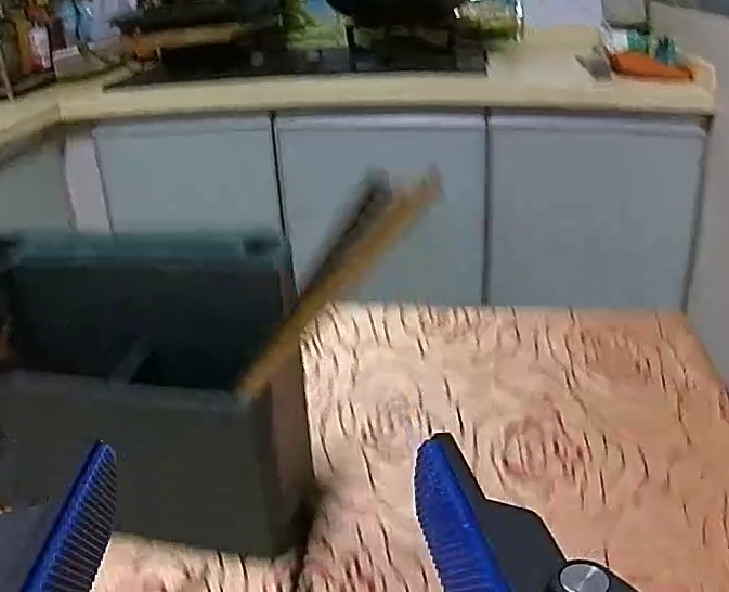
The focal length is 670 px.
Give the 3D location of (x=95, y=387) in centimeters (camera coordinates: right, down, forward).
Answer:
(-12.8, 4.5, 30.1)

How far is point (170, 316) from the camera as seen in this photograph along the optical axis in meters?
0.323

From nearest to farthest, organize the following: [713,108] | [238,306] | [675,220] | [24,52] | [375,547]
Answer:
[238,306]
[375,547]
[713,108]
[675,220]
[24,52]

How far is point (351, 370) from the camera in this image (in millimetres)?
510

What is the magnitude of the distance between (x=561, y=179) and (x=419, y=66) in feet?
1.050

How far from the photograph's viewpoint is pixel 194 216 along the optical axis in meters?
1.218

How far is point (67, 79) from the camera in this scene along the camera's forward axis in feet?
4.538

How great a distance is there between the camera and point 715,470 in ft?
1.260

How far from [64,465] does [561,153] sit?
92.8 cm

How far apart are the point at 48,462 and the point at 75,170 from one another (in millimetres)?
1021

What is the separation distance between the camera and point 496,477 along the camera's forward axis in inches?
15.63

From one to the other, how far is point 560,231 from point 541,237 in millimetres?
36

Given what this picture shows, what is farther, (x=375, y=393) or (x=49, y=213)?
(x=49, y=213)

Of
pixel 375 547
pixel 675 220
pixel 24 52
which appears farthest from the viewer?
pixel 24 52

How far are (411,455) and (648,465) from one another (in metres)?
0.157

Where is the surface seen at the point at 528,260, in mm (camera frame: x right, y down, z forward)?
(288, -61, 1147)

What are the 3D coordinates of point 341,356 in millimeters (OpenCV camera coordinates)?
(-18, 47, 528)

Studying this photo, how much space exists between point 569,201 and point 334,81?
442 mm

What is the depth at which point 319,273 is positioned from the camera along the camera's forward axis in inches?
9.39

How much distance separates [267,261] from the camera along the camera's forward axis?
0.302 metres

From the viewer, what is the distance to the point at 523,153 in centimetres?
106.2

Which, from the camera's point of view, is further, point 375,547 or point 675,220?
point 675,220

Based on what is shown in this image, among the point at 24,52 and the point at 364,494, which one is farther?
the point at 24,52
